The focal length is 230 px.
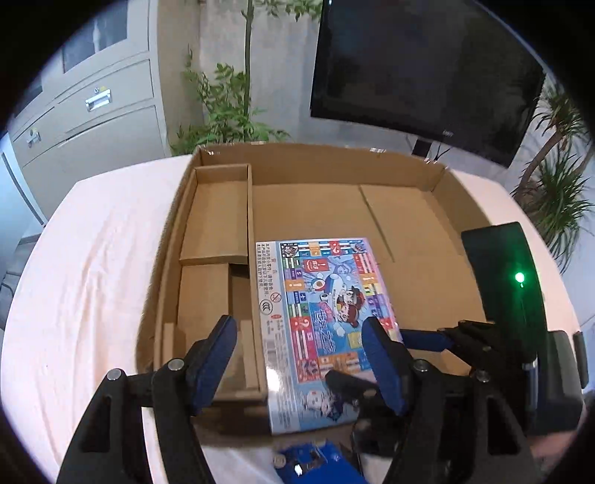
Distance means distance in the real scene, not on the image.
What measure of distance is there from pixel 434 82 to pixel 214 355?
0.904 m

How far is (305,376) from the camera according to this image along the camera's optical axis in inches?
6.64

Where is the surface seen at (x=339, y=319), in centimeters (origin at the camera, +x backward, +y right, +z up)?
(-20.4, 3.8, -5.8)

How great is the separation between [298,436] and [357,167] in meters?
0.385

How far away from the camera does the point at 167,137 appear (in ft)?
1.711

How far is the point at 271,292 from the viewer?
215mm

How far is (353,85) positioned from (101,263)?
0.771 m

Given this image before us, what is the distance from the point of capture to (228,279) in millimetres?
213

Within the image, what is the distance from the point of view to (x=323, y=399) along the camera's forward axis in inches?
6.15

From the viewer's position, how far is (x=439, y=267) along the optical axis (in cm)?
29.1

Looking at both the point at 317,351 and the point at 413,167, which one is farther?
the point at 413,167

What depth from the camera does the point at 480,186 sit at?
20.77 inches

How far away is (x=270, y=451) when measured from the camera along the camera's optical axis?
151 millimetres

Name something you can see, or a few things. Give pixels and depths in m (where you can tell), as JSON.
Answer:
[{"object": "large open cardboard box", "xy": [409, 209], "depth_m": 0.364}, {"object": "pale pink cloth", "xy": [86, 268]}, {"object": "black monitor", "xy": [424, 71]}, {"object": "colourful board game box", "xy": [320, 302], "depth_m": 0.213}, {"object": "cardboard divider", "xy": [219, 238], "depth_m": 0.235}]

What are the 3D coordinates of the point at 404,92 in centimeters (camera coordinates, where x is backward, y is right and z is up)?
(-55.5, 35.1, 53.9)

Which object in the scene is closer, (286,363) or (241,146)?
(286,363)

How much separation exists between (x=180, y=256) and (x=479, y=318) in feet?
1.267

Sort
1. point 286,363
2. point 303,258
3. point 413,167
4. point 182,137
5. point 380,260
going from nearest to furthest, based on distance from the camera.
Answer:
1. point 286,363
2. point 303,258
3. point 380,260
4. point 413,167
5. point 182,137
